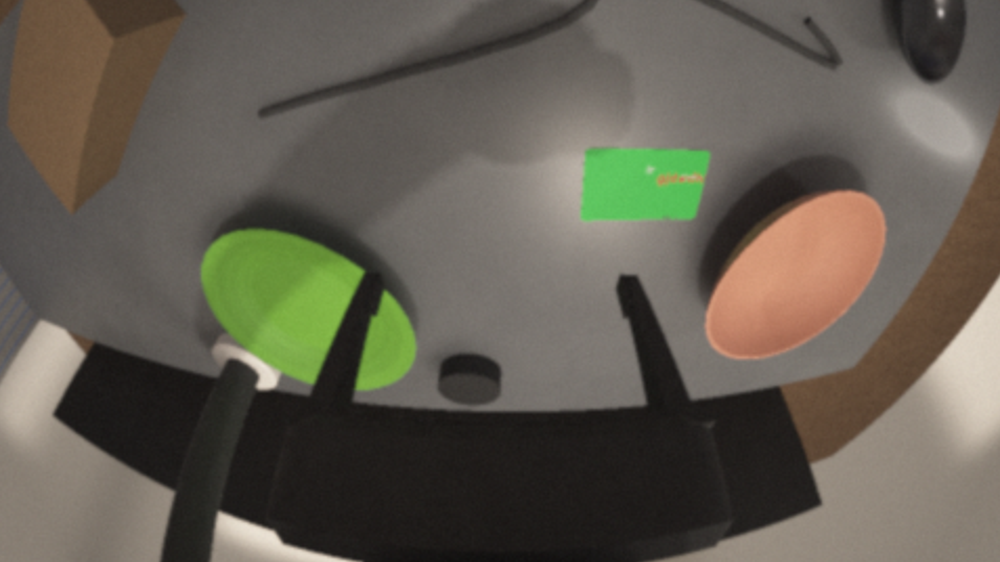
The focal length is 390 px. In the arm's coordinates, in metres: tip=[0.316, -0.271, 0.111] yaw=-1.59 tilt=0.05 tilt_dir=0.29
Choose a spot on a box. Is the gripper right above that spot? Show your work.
Box: at (114, 70)
Going straight down, the gripper lands at: (504, 150)
Offset right in the picture ≈ -0.234 m
Offset up in the picture ≈ 0.095 m
Picture right, in the arm's axes = (cos(yaw), sin(yaw)) = (cos(-1.59), sin(-1.59)) = (-0.019, -1.000)
Picture up, in the arm's axes = (-sin(yaw), cos(yaw)) = (1.000, -0.019)
Move = offset right * picture right + offset up * picture up = -0.234 * (-0.019, -1.000) + 0.095 * (1.000, -0.019) = (0.099, 0.232) m
New position = tip + move = (0.316, -0.271) + (0.099, 0.232) = (0.415, -0.039) m
Length of the move = sqrt(0.099^2 + 0.232^2) = 0.252 m
Lined up (within 0.02 m)? 0.252 >= 0.02, so no
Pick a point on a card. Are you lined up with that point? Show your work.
Card: at (642, 183)
Going straight down, the gripper lands at: (504, 150)
Offset right in the picture ≈ 0.090 m
Offset up in the picture ≈ -0.019 m
Picture right, in the arm's axes = (cos(yaw), sin(yaw)) = (cos(-1.59), sin(-1.59)) = (-0.019, -1.000)
Picture up, in the arm's axes = (-sin(yaw), cos(yaw)) = (1.000, -0.019)
Move = offset right * picture right + offset up * picture up = 0.090 * (-0.019, -1.000) + (-0.019) * (1.000, -0.019) = (-0.021, -0.090) m
New position = tip + move = (0.316, -0.271) + (-0.021, -0.090) = (0.295, -0.361) m
Length of the move = sqrt((-0.021)^2 + (-0.090)^2) = 0.092 m
Lined up (within 0.02 m)? 0.092 >= 0.02, so no
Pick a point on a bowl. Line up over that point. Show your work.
Bowl: at (795, 273)
Going straight down, the gripper lands at: (504, 150)
Offset right in the picture ≈ 0.270 m
Offset up in the picture ≈ -0.099 m
Picture right, in the arm's axes = (cos(yaw), sin(yaw)) = (cos(-1.59), sin(-1.59)) = (-0.019, -1.000)
Picture up, in the arm's axes = (-sin(yaw), cos(yaw)) = (1.000, -0.019)
Move = offset right * picture right + offset up * picture up = 0.270 * (-0.019, -1.000) + (-0.099) * (1.000, -0.019) = (-0.104, -0.268) m
New position = tip + move = (0.316, -0.271) + (-0.104, -0.268) = (0.212, -0.539) m
Length of the move = sqrt((-0.104)^2 + (-0.268)^2) = 0.287 m
Lined up already (within 0.02 m)? 0.287 >= 0.02, so no
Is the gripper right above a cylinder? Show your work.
Cylinder: at (470, 378)
Going straight down, the gripper lands at: (504, 150)
Offset right in the picture ≈ -0.028 m
Offset up in the picture ≈ -0.214 m
Picture right, in the arm's axes = (cos(yaw), sin(yaw)) = (cos(-1.59), sin(-1.59)) = (-0.019, -1.000)
Picture up, in the arm's axes = (-sin(yaw), cos(yaw)) = (1.000, -0.019)
Move = offset right * picture right + offset up * picture up = -0.028 * (-0.019, -1.000) + (-0.214) * (1.000, -0.019) = (-0.213, 0.032) m
New position = tip + move = (0.316, -0.271) + (-0.213, 0.032) = (0.103, -0.239) m
Length of the move = sqrt((-0.213)^2 + 0.032^2) = 0.215 m
Lined up (within 0.02 m)? 0.215 >= 0.02, so no
